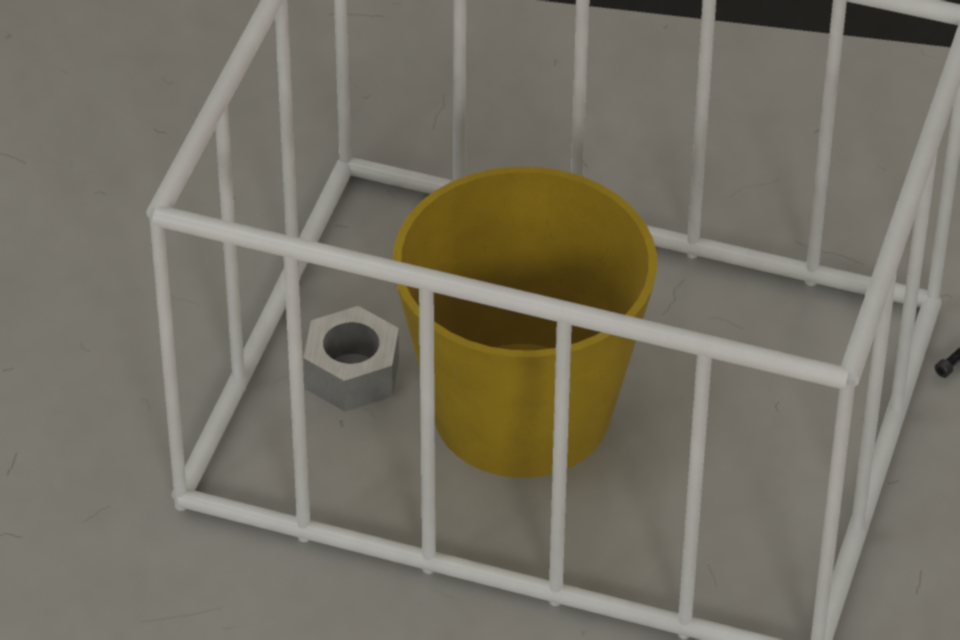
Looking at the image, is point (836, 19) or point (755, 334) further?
point (755, 334)

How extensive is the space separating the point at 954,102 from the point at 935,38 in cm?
154.4

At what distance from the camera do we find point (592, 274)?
4.258ft

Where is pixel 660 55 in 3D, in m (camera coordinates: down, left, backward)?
(-0.105, -0.071, -1.440)

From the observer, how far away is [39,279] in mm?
1355

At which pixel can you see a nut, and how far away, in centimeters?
(351,339), 132.4 centimeters

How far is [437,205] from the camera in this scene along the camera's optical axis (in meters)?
1.28

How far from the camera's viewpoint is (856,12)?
2814 mm

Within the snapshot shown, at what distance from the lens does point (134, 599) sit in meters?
1.25

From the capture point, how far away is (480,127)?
1.41 meters

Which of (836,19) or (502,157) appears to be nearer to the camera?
(836,19)

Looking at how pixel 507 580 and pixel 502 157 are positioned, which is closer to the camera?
pixel 507 580

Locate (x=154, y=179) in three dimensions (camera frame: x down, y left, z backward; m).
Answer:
(-0.054, 0.125, -1.391)

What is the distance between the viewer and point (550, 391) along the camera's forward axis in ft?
4.08

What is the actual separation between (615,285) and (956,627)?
0.17 metres

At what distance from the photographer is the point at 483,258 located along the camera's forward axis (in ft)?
4.27

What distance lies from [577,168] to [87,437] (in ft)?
0.68

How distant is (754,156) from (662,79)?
0.06 metres
